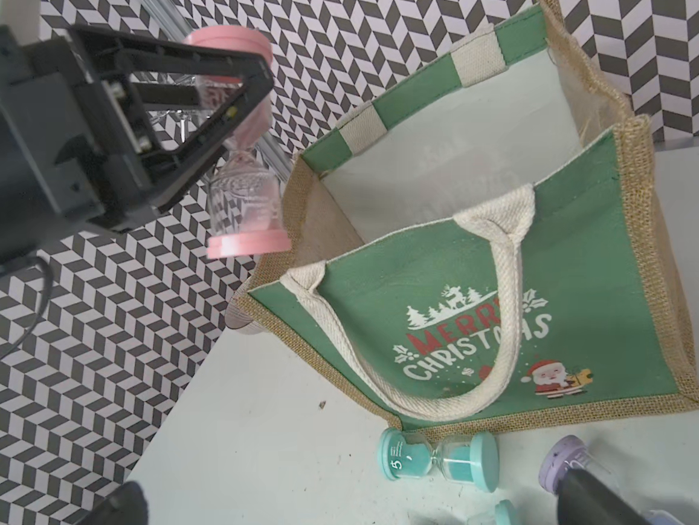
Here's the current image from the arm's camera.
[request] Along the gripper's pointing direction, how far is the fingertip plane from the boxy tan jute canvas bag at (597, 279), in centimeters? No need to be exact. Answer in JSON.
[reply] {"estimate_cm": 15}
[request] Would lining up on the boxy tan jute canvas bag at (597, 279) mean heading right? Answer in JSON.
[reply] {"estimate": true}
